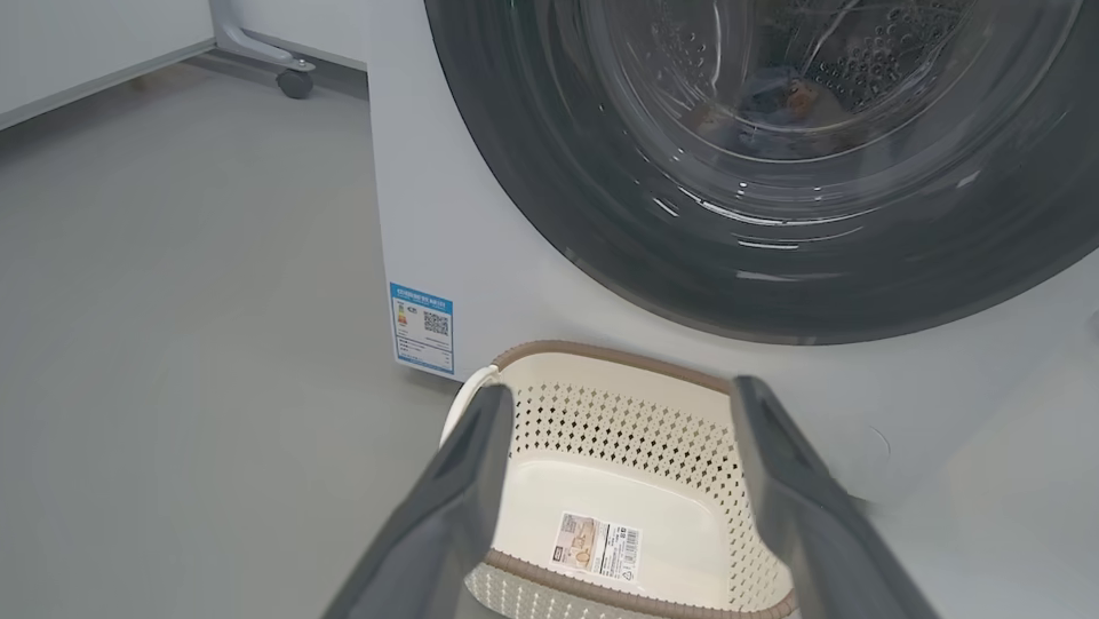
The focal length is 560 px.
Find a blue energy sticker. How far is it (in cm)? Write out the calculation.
Pixel: (419, 311)
Opposite edges: (395, 330), (452, 328)
Span in the image = sqrt((452 - 395)**2 + (330 - 328)**2) = 57 px
Actual span ~ 5.5 cm
Distance = focal length * actual span / span in the image = 560 * 5.5 / 57 = 54.0 cm
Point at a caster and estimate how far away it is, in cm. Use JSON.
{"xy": [292, 79], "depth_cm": 90.4}
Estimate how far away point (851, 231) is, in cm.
39.2
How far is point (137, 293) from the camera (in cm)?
53.5
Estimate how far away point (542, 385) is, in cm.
52.5
